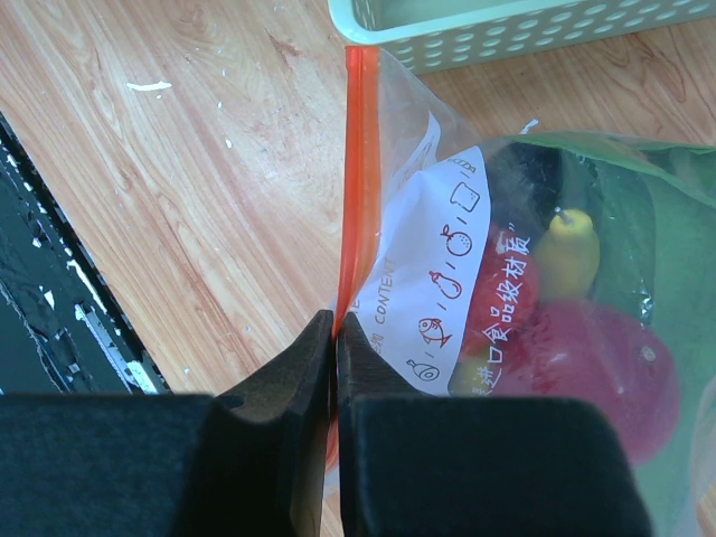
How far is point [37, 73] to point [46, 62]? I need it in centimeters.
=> 1.1 centimeters or so.
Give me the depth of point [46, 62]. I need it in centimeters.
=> 31.2 centimeters or so.
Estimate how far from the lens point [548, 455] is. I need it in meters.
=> 0.031 meters or so.
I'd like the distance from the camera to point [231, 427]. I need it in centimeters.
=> Depth: 3.8 centimeters.
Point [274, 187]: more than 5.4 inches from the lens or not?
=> Yep.
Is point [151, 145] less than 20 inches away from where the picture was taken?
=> Yep.
